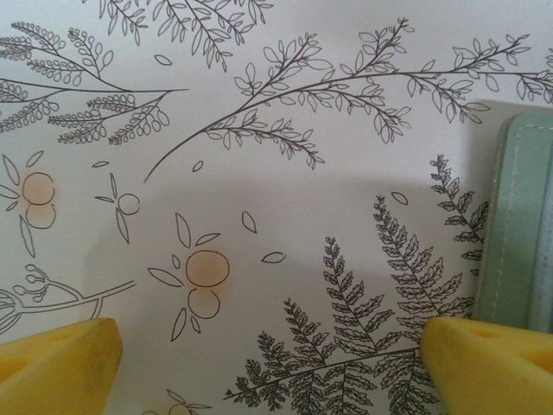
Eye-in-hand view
What move in the plane at right angles to the fingers makes the tool tip face the card holder at 518,225 head-on (millimetres)? right: 58 millimeters, then up: 32 millimeters
